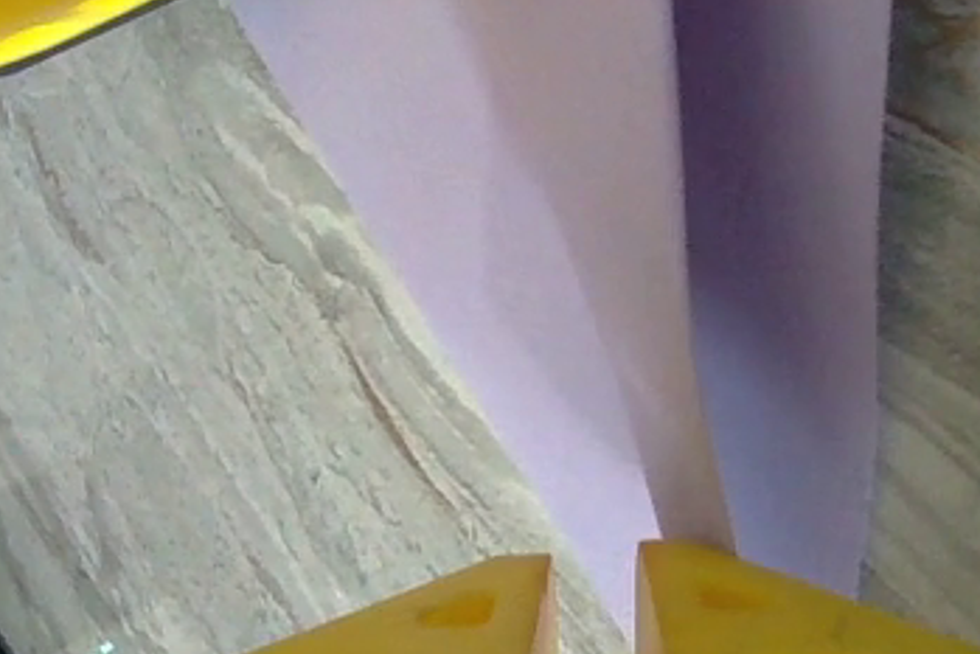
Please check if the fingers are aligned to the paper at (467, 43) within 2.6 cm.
No
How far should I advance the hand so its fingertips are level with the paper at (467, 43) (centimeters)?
Roughly 3.2 cm
